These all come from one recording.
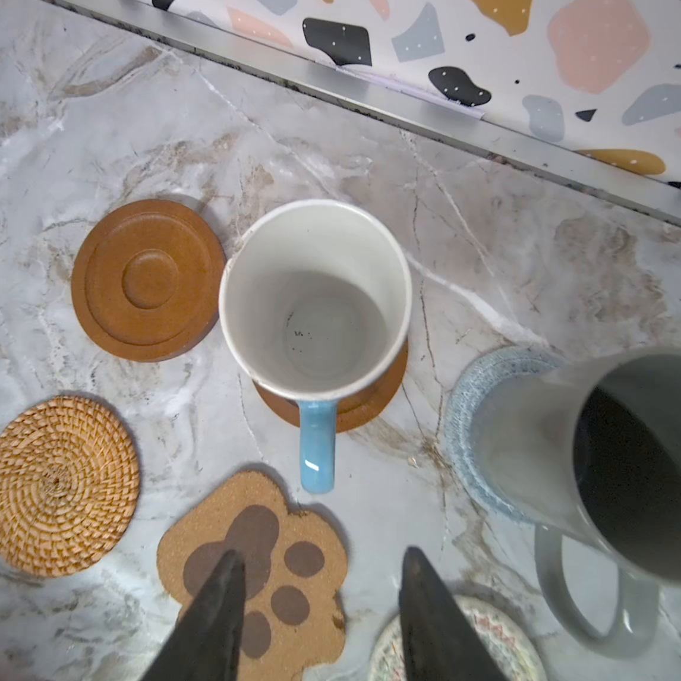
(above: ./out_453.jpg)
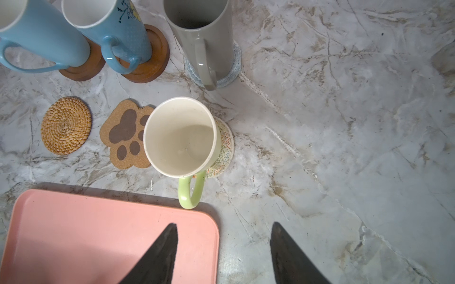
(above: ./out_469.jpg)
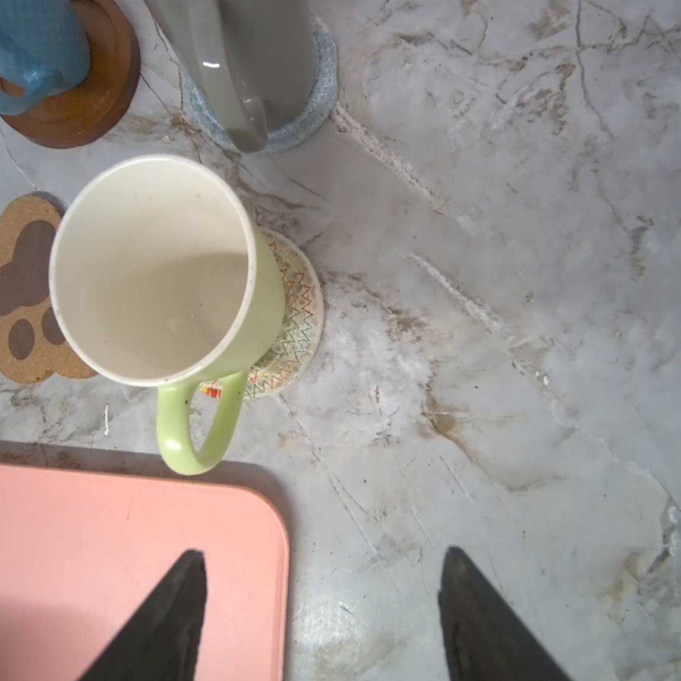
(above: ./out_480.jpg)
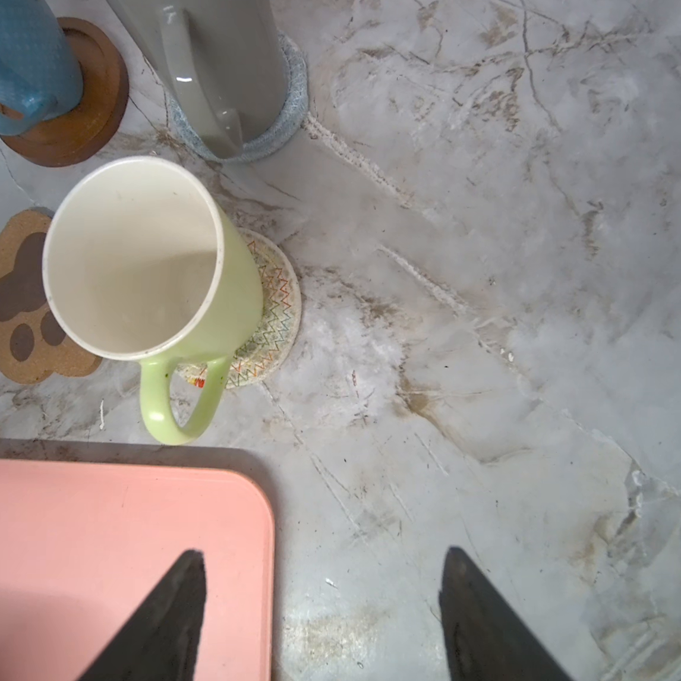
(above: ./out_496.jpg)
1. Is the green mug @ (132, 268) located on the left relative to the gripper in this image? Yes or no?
yes
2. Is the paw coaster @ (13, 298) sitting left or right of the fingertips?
left
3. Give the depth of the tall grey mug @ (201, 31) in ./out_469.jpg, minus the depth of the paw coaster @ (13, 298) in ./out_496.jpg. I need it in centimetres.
-12 centimeters
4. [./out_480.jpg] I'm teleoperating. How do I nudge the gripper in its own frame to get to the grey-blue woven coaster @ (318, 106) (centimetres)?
1 centimeter left; 10 centimeters up; 23 centimeters forward
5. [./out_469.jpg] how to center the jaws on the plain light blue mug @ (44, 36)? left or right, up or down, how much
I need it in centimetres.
28 centimeters left; 11 centimeters up
